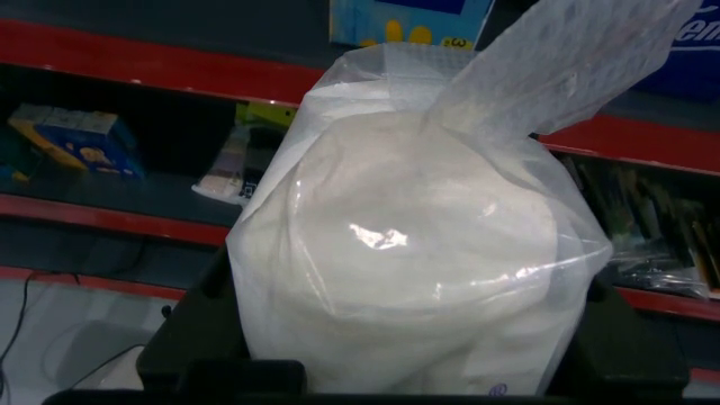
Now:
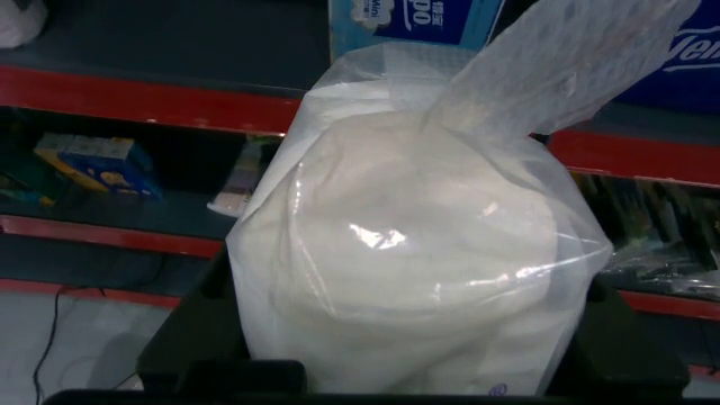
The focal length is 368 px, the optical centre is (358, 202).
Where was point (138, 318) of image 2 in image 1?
[115, 306]
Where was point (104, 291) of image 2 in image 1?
[77, 277]
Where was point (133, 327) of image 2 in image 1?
[108, 315]
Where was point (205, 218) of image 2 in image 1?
[188, 200]
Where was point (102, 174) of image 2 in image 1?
[82, 150]
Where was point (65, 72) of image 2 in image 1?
[45, 25]
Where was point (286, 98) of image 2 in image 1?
[279, 63]
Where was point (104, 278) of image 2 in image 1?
[79, 263]
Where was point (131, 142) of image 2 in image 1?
[114, 117]
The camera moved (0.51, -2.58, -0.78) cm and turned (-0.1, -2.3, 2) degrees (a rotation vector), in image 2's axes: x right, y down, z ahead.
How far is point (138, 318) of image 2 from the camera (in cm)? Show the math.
Match in image 1: (115, 306)
Lens distortion: small
Corrected for the turn = (115, 306) rotated by (0.1, 2.3, -2) degrees = (139, 311)
Disparity in y = 311 - 318 = -7 px, too small to triangulate
Depth by eye ≈ 107.4 cm
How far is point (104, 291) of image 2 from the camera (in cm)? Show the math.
Match in image 1: (77, 277)
Lens distortion: small
Corrected for the turn = (77, 277) rotated by (0.1, 2.3, -2) degrees = (102, 283)
Disparity in y = 283 - 291 = -8 px, too small to triangulate
Depth by eye ≈ 105.5 cm
